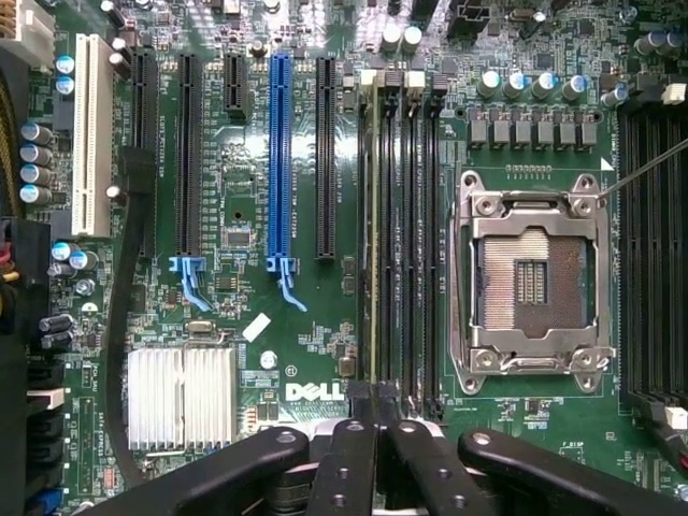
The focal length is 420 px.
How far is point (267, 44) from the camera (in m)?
0.195
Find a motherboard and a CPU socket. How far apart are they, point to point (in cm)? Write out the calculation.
Motherboard: pixel (302, 199), depth ≈ 19.4 cm
CPU socket: pixel (529, 271), depth ≈ 19.5 cm
Gap across the image ≈ 11.0 cm
Depth gap = 19.5 − 19.4 = 0.1 cm
Total distance = √(gap across the image² + depth gap²) = √(11.0² + 0.1²) = 11.0 cm
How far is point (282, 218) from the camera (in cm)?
18.6
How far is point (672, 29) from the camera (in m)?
0.205
